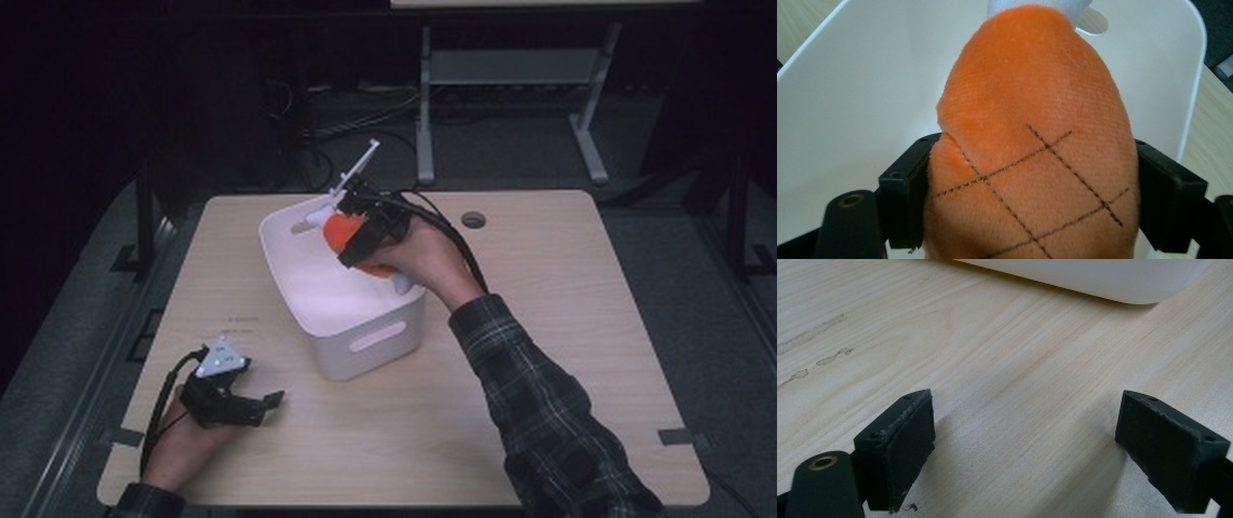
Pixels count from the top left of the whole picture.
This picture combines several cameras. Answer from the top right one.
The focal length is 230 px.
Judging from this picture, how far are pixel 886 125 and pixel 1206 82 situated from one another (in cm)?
37.5

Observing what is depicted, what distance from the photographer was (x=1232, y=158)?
10.75 inches

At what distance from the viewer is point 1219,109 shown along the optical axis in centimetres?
28.6

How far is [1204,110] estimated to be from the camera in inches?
11.21

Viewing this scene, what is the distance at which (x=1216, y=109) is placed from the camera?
286mm

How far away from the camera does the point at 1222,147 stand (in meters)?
0.275

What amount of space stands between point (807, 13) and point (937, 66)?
0.639ft

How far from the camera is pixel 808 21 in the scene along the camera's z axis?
27.8 cm

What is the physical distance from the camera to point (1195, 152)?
27.1 cm

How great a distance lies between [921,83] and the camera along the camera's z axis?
22.8cm

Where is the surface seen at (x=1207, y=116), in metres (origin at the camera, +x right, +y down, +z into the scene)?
(0.248, -0.015, 0.283)

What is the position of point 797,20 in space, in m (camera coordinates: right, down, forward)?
(-0.247, -0.130, 0.278)

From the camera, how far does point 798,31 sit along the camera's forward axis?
275 mm

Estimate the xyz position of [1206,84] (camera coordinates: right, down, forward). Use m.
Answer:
(0.255, -0.056, 0.292)
